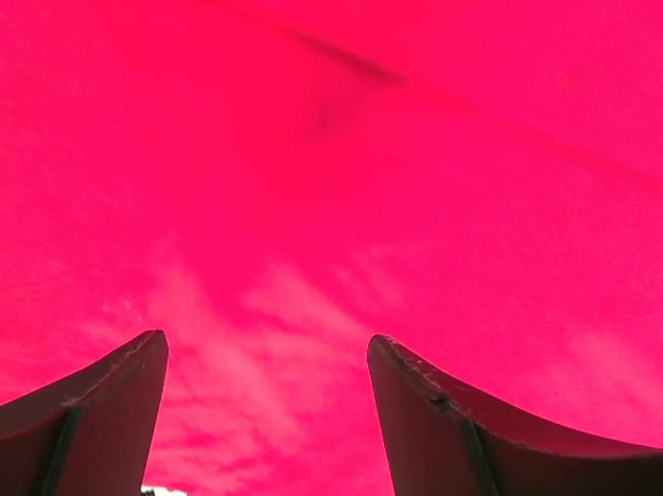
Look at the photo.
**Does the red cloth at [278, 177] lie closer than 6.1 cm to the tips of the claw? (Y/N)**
N

